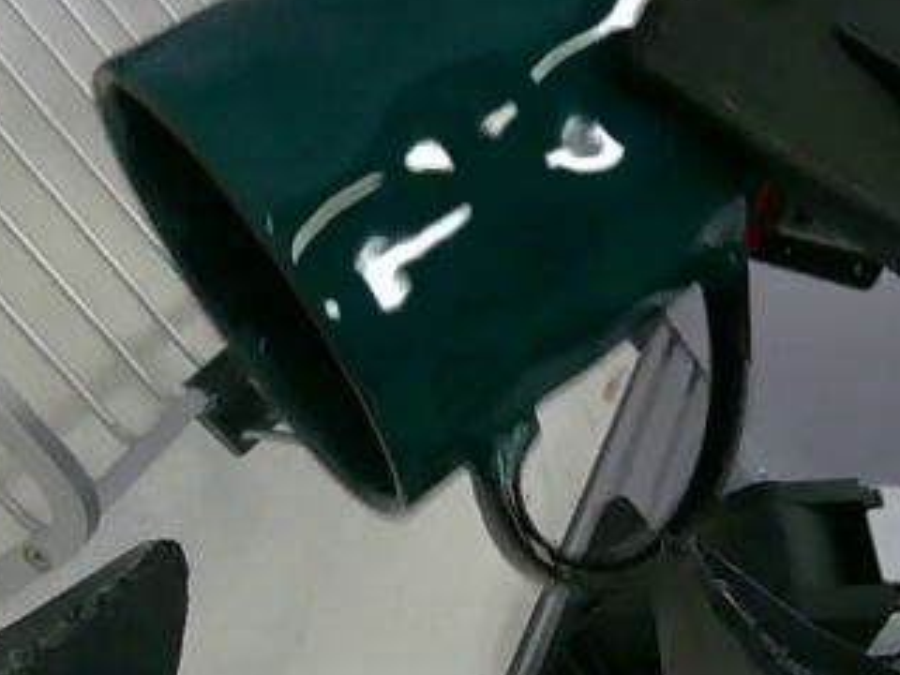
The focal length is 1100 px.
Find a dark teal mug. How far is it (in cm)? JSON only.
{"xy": [400, 161], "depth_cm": 15.2}
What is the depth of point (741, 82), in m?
0.166
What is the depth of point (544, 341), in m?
0.167
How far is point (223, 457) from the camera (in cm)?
43.3
